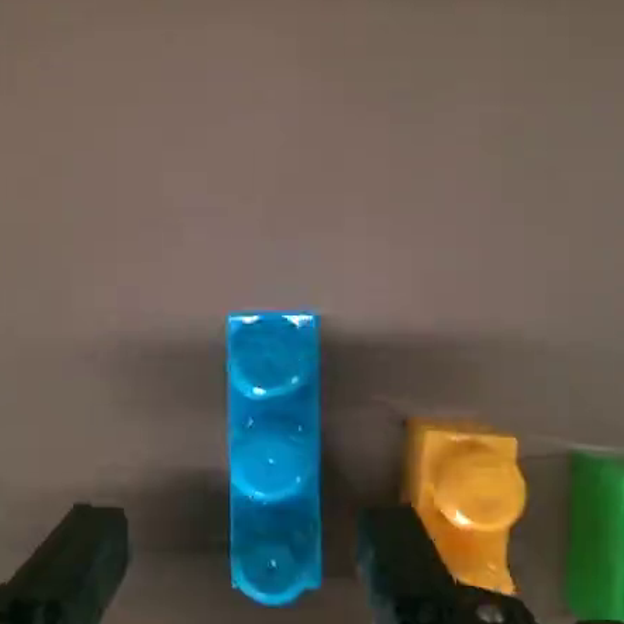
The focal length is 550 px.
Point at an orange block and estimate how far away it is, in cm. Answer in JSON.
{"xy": [465, 486], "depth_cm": 16.6}
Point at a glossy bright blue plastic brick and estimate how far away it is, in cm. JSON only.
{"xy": [271, 345], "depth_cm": 16.8}
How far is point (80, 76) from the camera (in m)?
0.223
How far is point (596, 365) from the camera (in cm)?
21.4
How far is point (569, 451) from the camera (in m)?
0.215
